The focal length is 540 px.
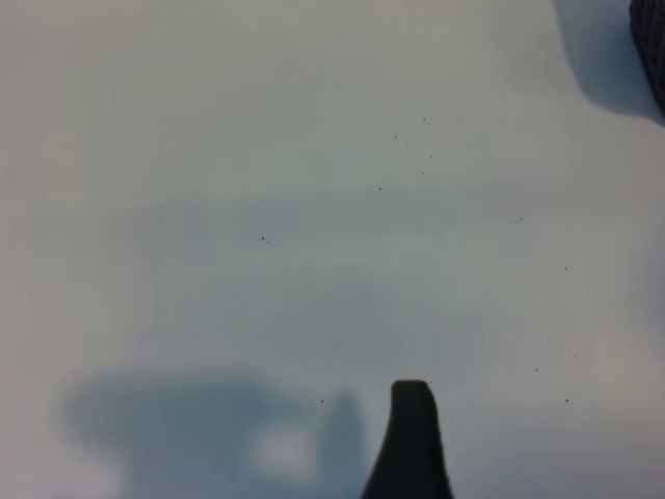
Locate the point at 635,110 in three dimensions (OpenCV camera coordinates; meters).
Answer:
(0.239, -0.101, 0.437)

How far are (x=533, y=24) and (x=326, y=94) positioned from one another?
196mm

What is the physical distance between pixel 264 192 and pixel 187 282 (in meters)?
0.084

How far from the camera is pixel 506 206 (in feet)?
1.302

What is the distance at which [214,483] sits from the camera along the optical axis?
1.038 feet

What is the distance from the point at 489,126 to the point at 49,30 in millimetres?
366

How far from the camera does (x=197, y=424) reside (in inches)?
12.94

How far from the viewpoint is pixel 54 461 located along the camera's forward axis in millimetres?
317

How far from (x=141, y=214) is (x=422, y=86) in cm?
23.9

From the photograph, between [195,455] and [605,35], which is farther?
[605,35]

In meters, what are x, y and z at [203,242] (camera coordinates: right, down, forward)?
(-0.095, 0.005, 0.375)

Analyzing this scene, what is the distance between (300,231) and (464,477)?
18.9 cm

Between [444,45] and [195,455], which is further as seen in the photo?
[444,45]

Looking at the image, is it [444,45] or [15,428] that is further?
[444,45]

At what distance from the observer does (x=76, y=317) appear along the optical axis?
0.351m

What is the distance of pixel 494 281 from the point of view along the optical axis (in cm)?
37.3

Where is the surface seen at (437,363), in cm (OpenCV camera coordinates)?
(6.4, 8.3, 34.9)

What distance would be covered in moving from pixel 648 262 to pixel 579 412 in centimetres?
12.3

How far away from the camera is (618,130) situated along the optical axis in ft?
1.406

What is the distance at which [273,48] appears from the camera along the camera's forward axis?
0.447 m

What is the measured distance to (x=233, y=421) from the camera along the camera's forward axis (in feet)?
1.083
